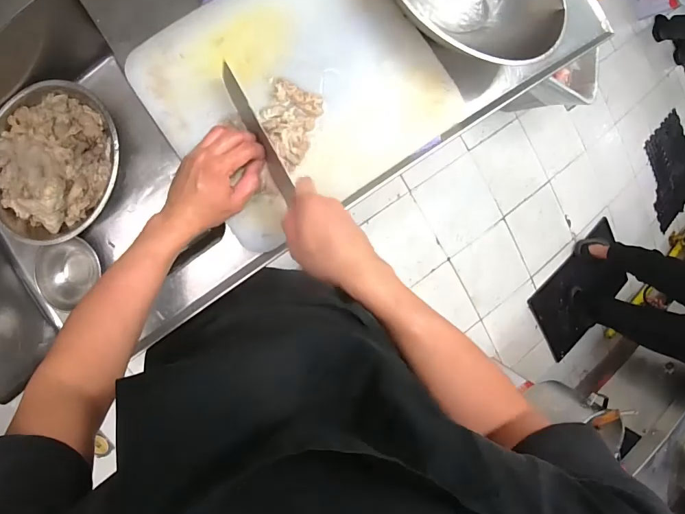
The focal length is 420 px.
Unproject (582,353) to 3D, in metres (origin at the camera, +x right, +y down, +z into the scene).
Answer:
(1.241, 0.478, 1.869)

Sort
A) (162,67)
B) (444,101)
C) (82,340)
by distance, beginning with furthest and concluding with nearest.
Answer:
(444,101) > (162,67) > (82,340)

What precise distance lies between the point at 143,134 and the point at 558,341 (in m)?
1.872

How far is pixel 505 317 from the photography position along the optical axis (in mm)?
1684

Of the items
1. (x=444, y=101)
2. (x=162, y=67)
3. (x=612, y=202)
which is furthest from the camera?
(x=612, y=202)

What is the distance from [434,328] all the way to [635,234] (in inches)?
77.74

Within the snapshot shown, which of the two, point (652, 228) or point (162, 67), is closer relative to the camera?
point (162, 67)

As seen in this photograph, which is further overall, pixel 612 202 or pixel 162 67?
pixel 612 202

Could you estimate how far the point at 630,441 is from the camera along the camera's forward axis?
1063mm

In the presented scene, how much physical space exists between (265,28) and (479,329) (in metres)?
1.466

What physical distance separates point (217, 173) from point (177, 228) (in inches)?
3.08

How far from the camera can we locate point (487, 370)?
398mm

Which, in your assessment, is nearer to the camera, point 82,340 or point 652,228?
point 82,340

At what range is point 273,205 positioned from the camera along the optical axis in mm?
548

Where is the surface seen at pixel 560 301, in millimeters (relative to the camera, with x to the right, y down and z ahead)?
(1021, 201, 1777)

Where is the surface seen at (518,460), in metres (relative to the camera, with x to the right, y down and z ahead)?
(0.112, 0.124, 0.224)

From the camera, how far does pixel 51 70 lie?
26.85 inches

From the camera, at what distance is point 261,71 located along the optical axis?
52.5 cm

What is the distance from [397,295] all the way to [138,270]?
0.896 feet

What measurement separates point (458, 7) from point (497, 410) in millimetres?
609

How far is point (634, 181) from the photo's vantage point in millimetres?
1795

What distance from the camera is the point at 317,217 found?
0.444 meters

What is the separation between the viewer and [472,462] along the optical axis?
0.214 m
